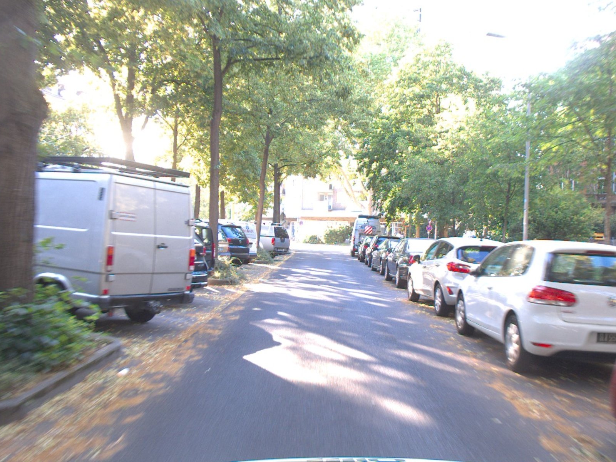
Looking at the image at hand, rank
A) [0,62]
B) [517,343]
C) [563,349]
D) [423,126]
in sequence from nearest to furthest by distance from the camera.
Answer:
[0,62]
[563,349]
[517,343]
[423,126]

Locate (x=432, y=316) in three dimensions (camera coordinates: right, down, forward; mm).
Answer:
(2309, 1513, 11521)

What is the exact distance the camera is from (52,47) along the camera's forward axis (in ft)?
19.4

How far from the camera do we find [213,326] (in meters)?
9.74

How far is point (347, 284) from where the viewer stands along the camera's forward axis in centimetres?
1781

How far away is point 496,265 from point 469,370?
219cm

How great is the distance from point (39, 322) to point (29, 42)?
2517mm

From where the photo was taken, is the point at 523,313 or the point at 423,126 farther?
the point at 423,126

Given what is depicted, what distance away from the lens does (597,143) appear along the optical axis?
42.9ft

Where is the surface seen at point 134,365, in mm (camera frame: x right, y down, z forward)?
(-1915, 1421, 6943)

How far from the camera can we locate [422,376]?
21.7ft

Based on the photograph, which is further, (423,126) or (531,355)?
(423,126)

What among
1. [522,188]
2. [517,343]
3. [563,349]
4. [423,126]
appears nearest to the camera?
[563,349]

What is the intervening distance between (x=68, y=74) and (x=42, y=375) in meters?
13.0

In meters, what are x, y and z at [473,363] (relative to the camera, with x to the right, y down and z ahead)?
(1.98, 1.51, 7.42)

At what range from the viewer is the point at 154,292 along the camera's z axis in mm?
8961

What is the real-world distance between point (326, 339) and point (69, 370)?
146 inches

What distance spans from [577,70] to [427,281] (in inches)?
196

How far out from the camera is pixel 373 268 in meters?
26.0

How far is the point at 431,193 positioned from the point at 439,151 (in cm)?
344

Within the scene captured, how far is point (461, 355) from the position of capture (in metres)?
7.82

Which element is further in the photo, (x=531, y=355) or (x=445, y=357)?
(x=445, y=357)

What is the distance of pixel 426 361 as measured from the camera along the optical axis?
286 inches
